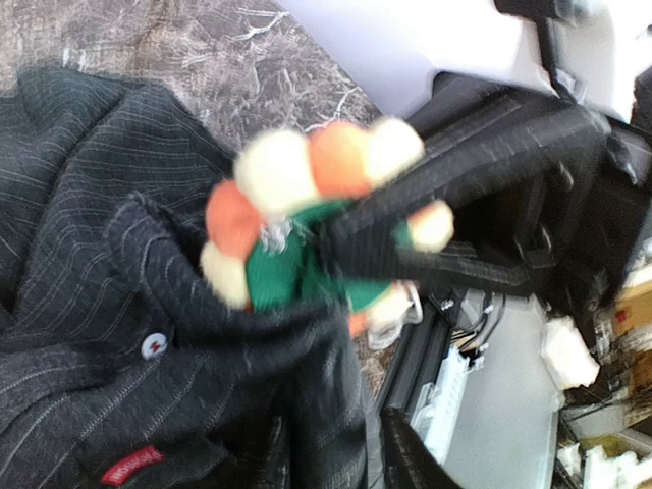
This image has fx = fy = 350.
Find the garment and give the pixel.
(121, 306)
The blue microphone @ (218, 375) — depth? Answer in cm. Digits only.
Not in view.
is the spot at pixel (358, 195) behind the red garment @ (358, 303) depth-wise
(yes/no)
No red garment in this image.
